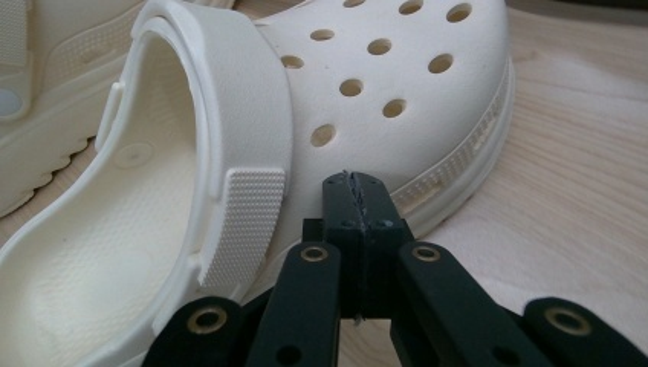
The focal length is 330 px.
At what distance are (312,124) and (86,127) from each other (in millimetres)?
182

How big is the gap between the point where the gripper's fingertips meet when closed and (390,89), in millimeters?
45

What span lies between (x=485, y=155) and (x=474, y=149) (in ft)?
0.036

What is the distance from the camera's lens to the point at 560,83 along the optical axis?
16.7cm

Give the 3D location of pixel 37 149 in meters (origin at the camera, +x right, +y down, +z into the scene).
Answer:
(-0.174, -0.021, 0.201)

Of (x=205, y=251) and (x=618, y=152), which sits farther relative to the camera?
(x=618, y=152)

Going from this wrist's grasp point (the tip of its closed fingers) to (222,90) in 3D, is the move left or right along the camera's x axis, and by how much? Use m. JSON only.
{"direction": "left", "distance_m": 0.034}

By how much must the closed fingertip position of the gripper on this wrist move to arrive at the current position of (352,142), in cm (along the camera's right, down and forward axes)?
(0.1, -2.0, 0.1)

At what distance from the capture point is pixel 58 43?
18.1cm

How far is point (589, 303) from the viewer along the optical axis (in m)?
0.130

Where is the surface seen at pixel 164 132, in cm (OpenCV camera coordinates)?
(-7.7, -2.5, 16.1)

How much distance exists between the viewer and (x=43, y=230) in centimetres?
14.6

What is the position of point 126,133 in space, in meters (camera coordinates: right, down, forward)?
(-0.090, -0.022, 0.150)

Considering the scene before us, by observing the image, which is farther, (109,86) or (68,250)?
(109,86)

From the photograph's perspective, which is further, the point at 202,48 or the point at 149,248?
the point at 149,248

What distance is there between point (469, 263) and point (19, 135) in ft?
0.828

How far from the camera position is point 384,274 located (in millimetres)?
78

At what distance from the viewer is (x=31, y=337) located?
0.130 m

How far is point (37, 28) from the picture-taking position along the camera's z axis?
0.172m

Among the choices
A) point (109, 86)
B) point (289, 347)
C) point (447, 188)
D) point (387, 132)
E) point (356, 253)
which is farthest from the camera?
point (109, 86)

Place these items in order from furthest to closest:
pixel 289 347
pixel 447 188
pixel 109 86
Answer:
pixel 109 86, pixel 447 188, pixel 289 347

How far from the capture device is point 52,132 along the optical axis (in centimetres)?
20.2

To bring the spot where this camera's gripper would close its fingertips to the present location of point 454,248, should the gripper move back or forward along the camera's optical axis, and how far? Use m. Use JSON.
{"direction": "forward", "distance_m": 0.036}

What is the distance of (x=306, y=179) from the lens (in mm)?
106

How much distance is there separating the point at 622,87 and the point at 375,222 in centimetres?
16.4

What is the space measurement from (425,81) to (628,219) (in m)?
0.106
